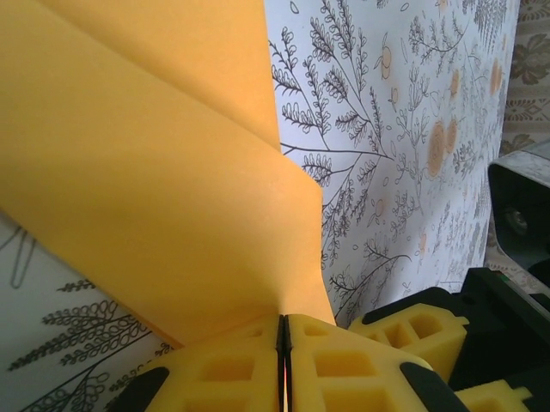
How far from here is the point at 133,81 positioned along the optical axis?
0.059m

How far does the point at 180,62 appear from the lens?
0.068m

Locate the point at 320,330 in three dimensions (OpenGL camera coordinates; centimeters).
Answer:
(1.0, -2.9, -7.9)

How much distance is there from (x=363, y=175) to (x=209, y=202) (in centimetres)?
9.2

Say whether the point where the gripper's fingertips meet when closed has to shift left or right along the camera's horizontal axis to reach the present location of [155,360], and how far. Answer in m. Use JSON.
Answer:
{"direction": "left", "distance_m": 0.027}

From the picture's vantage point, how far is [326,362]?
0.234 feet

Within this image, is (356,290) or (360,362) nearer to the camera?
(360,362)

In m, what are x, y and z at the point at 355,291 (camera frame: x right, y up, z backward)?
(0.037, -0.040, -0.159)

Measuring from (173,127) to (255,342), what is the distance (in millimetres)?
49

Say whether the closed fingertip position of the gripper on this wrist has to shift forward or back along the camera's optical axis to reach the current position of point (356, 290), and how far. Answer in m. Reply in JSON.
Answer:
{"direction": "forward", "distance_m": 0.066}

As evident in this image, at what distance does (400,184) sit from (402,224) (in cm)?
2.6

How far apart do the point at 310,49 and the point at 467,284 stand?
12.1 cm

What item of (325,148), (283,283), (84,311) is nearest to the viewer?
(84,311)

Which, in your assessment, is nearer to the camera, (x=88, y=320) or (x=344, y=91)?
(x=88, y=320)

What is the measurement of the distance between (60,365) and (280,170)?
0.061m

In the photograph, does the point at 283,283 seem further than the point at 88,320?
Yes

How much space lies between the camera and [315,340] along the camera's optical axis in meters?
0.073

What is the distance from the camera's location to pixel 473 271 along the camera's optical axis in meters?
0.147

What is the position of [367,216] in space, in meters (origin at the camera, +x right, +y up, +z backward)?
(0.042, -0.005, -0.157)

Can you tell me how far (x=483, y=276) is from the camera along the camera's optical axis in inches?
5.65

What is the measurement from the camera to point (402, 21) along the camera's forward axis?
0.510 ft

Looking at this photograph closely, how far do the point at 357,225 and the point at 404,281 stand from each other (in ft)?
0.308

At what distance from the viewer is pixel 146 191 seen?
0.063 metres

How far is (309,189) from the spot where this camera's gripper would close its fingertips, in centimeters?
4.0

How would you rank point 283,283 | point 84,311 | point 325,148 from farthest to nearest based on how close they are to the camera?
1. point 325,148
2. point 283,283
3. point 84,311

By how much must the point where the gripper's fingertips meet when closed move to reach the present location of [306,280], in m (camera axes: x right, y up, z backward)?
(0.007, 0.011, -0.010)

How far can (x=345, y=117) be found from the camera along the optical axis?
127 mm
